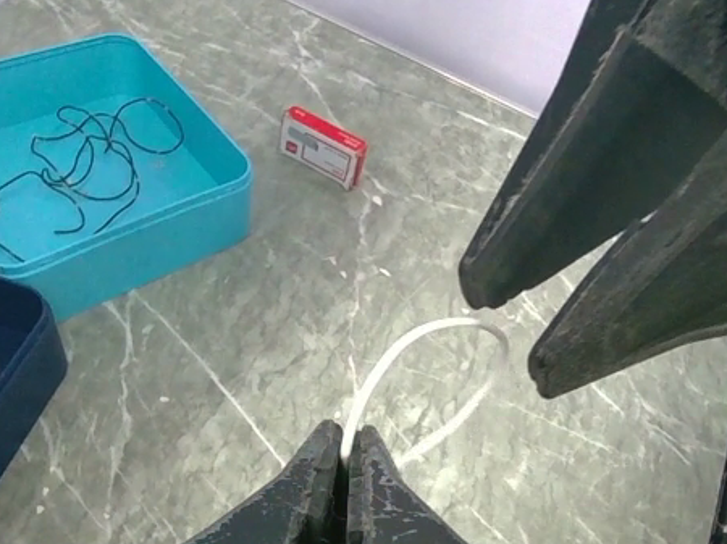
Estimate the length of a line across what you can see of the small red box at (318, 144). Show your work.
Real size: about 7.6 cm
Edges: (280, 124), (363, 168)
Apparent size = sqrt((363 - 280)^2 + (168 - 124)^2) = 94 px
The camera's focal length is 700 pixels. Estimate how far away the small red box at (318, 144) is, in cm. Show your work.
Distance = focal length * real size / apparent size = 700 * 7.6 / 94 = 56.6 cm
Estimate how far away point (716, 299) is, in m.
0.12
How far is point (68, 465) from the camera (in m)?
0.40
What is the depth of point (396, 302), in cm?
50.9
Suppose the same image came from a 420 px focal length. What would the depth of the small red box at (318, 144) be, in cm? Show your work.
Distance = focal length * real size / apparent size = 420 * 7.6 / 94 = 34.0 cm
